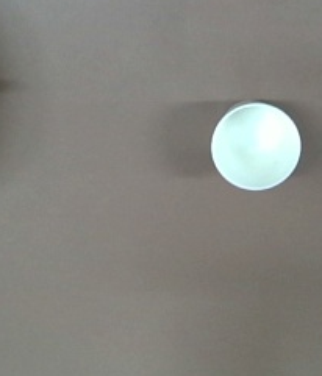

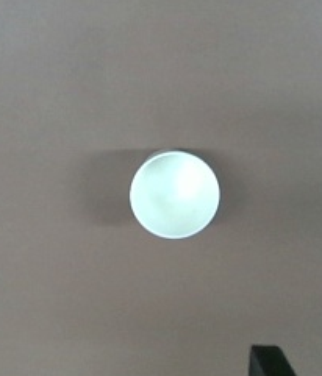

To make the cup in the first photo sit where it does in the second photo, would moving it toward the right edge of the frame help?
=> no
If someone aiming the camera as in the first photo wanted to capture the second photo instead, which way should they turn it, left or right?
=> right
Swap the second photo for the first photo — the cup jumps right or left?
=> right
